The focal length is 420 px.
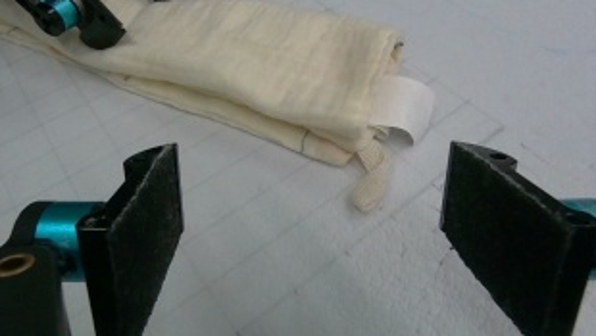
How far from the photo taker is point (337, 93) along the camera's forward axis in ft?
0.590

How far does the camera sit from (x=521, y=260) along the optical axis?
0.264ft

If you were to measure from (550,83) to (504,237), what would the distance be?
0.523 ft

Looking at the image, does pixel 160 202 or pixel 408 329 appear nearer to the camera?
pixel 160 202

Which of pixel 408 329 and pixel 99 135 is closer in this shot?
pixel 408 329

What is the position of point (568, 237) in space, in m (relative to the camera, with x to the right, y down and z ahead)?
(0.043, 0.011, 0.070)

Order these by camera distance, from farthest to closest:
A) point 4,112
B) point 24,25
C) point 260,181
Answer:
point 24,25
point 4,112
point 260,181

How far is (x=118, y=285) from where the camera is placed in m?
0.068

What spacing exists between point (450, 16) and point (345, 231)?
0.153 m

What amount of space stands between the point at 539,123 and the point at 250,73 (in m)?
0.132

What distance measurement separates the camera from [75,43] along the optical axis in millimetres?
209

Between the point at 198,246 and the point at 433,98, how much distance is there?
0.126 m

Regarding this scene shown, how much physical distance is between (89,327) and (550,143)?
0.651 ft

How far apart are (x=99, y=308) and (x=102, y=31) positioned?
0.546 feet

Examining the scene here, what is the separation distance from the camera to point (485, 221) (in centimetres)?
9.1

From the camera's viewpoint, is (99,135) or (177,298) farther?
(99,135)

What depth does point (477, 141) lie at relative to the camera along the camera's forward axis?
0.189 m

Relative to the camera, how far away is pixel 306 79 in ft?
0.610

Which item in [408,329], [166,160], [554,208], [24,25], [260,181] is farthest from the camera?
[24,25]

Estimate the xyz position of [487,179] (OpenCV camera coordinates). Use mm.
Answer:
(39, 2, 90)

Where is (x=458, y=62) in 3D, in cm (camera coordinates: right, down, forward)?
(8.2, -5.5, 21.9)

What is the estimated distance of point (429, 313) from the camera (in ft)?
0.476

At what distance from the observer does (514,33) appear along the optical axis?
23.3cm
